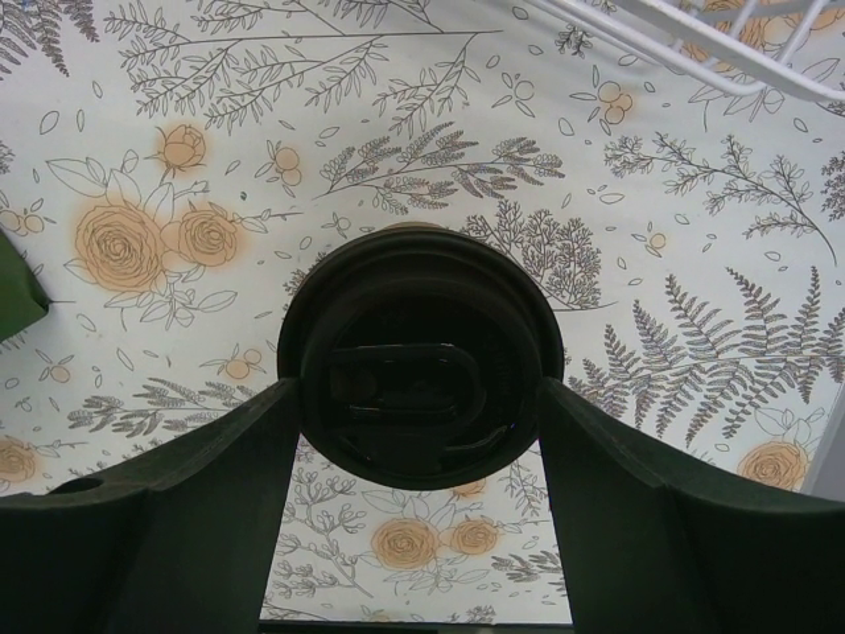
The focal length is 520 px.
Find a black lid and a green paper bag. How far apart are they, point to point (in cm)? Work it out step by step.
Black lid: at (420, 340), depth ≈ 15.3 cm
Green paper bag: at (24, 303), depth ≈ 22.7 cm
Offset in the image plane ≈ 17.6 cm
Depth offset = 22.7 − 15.3 = 7.4 cm
Straight-line distance = √(offset in the image plane² + depth offset²) = √(17.6² + 7.4²) = 19.1 cm
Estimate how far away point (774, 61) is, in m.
0.219
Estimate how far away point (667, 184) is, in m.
0.236
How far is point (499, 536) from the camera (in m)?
0.306
